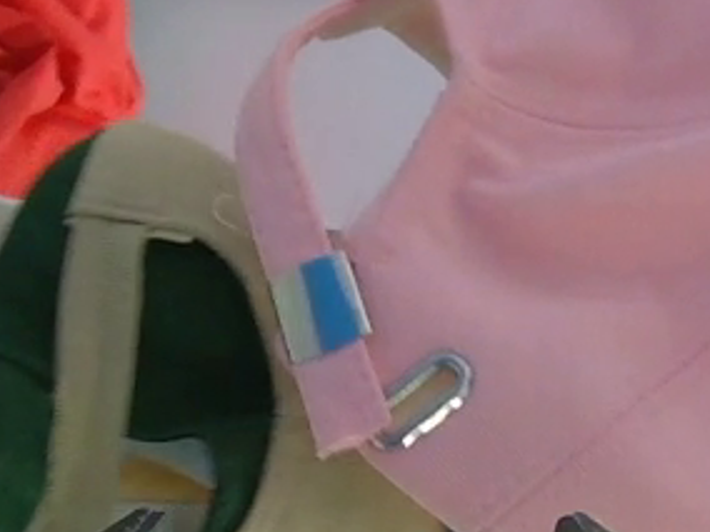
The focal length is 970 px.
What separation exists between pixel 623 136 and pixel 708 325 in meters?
0.050

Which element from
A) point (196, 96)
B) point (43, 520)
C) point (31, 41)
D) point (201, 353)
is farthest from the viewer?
point (196, 96)

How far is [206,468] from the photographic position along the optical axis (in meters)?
0.224

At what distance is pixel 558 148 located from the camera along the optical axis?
23.6 centimetres

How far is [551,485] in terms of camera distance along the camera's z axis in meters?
0.205

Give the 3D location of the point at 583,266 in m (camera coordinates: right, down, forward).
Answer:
(0.053, 0.000, 0.226)

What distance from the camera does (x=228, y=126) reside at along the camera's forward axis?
91.7cm

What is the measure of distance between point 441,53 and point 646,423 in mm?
106

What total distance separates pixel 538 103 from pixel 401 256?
0.172ft

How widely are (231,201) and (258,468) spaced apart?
0.068m

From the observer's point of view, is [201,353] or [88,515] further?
[201,353]

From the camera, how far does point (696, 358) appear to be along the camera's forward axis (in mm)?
219

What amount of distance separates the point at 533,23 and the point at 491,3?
0.012 metres

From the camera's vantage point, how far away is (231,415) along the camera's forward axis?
0.753ft

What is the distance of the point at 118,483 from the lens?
215mm

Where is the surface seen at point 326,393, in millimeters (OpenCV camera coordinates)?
(-6, 28, 209)

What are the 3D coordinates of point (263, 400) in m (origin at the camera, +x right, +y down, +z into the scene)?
(-0.022, 0.033, 0.232)

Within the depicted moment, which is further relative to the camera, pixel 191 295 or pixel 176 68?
pixel 176 68

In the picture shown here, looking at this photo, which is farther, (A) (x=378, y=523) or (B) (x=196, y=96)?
(B) (x=196, y=96)

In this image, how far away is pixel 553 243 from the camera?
0.743 feet

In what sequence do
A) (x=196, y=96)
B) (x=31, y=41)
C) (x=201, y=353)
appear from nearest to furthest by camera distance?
(x=201, y=353) → (x=31, y=41) → (x=196, y=96)

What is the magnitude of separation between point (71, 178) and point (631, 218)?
0.435 ft

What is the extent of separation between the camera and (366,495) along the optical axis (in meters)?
0.234
